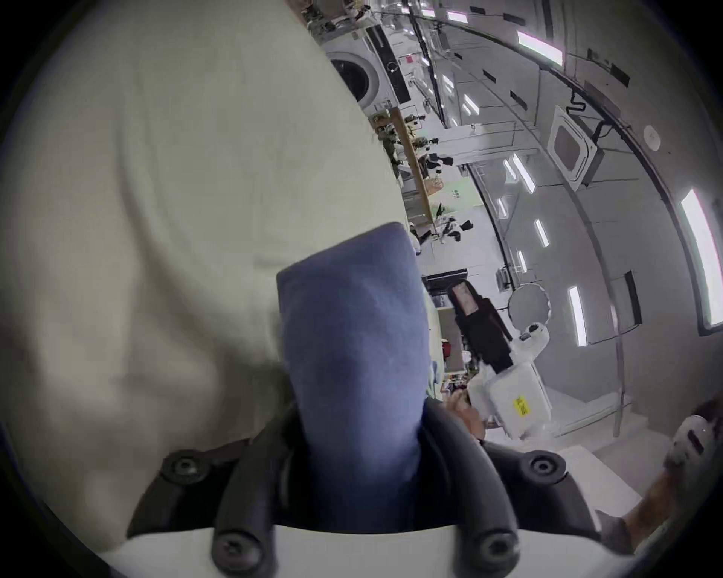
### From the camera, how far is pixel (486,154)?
532.2 cm

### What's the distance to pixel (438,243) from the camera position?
495.0 cm

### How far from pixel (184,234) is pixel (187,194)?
2.6 cm

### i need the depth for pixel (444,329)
345.7 cm

